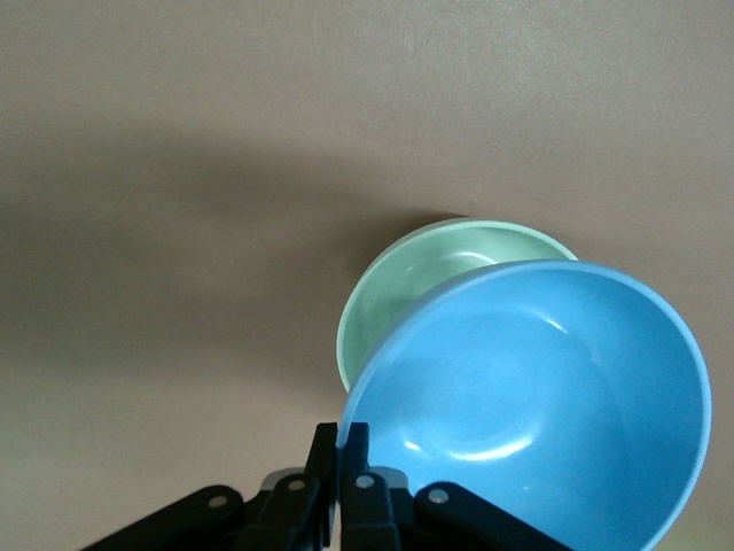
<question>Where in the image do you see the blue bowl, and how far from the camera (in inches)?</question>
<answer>(539, 402), 7.5 inches</answer>
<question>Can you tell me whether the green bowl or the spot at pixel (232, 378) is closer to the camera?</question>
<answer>green bowl</answer>
